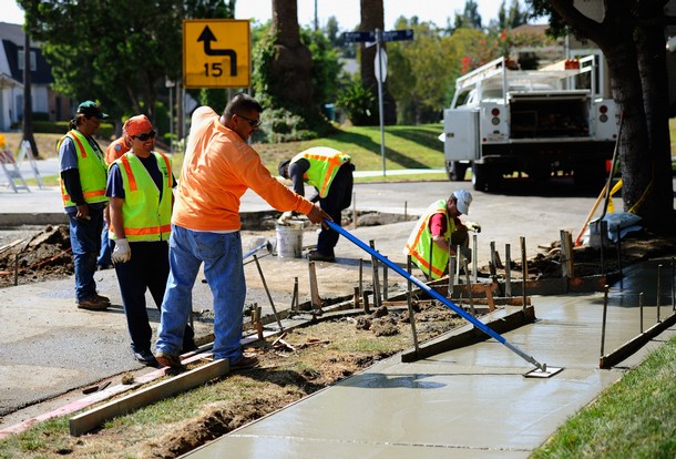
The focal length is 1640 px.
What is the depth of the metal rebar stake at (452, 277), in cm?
1435.2
